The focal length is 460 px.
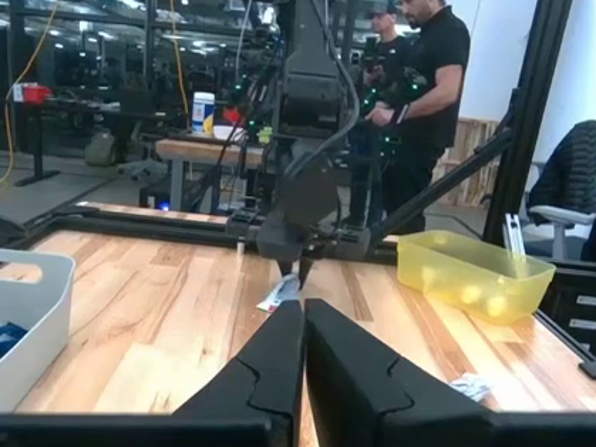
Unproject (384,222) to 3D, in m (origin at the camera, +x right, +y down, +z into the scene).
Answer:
(0.141, -0.001, 0.773)

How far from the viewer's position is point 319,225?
0.53 metres

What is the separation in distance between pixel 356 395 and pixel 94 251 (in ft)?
2.24

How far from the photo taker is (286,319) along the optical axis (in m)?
0.09

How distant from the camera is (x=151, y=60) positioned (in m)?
3.87

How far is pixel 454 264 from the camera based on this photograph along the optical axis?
0.65m

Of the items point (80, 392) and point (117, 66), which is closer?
point (80, 392)

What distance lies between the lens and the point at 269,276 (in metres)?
0.66

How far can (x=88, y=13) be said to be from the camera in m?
3.81

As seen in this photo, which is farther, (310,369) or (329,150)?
(329,150)

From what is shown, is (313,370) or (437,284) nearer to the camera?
(313,370)

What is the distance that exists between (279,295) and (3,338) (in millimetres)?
316

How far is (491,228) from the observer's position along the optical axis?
79.7cm

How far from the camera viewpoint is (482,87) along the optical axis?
12.743 feet

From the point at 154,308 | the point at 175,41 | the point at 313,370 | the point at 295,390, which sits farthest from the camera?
the point at 175,41

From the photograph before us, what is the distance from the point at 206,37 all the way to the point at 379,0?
1.46 metres

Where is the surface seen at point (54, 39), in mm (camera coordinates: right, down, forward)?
(-2096, -1587, 3831)

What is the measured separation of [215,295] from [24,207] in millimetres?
3270

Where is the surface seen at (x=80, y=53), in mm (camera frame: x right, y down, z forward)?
(-1890, -1475, 3879)

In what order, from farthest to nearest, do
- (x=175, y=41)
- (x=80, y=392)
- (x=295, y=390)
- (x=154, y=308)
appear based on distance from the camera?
(x=175, y=41), (x=154, y=308), (x=80, y=392), (x=295, y=390)

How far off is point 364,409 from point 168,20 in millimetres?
4303

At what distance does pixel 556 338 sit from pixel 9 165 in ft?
15.07

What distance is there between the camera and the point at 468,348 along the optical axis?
55.5 cm
